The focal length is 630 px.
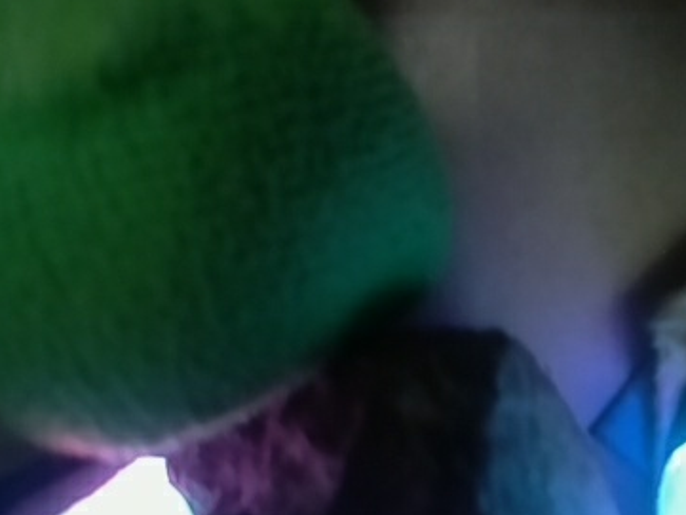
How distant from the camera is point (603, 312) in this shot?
61 millimetres

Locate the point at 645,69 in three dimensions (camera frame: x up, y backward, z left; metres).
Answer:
(0.019, -0.059, -0.030)

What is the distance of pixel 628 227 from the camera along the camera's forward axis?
60mm

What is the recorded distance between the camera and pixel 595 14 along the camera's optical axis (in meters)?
0.058

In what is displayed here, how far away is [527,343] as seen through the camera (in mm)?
61

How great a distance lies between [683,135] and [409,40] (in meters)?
0.029

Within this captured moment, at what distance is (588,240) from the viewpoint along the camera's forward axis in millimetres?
61

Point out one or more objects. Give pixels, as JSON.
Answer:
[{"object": "green plush", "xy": [154, 225]}]

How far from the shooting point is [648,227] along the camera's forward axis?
0.198 feet

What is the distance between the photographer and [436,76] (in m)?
0.059

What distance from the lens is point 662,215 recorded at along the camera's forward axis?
6.0cm

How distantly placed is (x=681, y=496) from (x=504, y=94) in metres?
0.044

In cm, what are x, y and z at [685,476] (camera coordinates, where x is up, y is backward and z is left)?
(-2.2, -5.8, -3.3)

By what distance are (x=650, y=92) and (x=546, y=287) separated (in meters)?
0.022
